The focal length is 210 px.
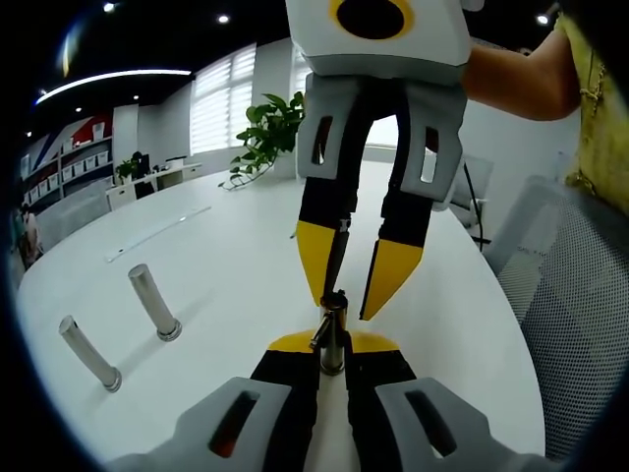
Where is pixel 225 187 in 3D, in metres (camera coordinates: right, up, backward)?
(-0.362, 0.184, -0.647)

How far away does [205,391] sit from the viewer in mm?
90

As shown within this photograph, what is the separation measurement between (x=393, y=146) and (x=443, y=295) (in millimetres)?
2222

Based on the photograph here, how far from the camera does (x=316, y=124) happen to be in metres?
0.092

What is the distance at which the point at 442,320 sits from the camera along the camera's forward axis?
0.510ft

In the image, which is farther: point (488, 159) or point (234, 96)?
point (234, 96)

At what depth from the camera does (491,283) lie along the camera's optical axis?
0.638 ft

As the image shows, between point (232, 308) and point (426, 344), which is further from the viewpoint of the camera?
point (232, 308)

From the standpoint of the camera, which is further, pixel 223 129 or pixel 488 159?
pixel 223 129

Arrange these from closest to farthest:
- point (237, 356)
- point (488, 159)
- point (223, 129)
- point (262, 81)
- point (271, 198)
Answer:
point (237, 356), point (271, 198), point (488, 159), point (262, 81), point (223, 129)

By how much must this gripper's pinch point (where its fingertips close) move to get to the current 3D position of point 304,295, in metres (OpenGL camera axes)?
(-0.027, 0.007, -0.073)

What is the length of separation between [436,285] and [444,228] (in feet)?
0.638

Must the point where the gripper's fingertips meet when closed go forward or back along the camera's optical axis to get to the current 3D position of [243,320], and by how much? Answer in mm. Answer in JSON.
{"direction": "forward", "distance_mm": 40}

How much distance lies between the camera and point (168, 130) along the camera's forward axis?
3.036 m

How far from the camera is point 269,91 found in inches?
86.36

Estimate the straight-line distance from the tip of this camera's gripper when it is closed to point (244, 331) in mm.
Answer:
77

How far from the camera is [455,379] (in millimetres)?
101

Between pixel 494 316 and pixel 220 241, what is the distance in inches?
14.35

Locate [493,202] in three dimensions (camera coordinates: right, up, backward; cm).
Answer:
(187.2, 43.1, -178.3)

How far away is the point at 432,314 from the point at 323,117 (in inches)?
6.94

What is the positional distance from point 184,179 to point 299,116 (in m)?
2.636

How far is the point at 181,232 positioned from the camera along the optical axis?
311 mm

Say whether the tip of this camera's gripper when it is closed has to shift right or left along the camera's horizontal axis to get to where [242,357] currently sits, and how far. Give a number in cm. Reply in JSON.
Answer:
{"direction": "left", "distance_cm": 6.5}

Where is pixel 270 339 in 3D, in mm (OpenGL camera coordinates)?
(-44, -75, -140)

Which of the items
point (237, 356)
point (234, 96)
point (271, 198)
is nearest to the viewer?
point (237, 356)

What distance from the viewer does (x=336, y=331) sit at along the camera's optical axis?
0.338ft

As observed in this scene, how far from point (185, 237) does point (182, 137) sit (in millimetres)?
4336
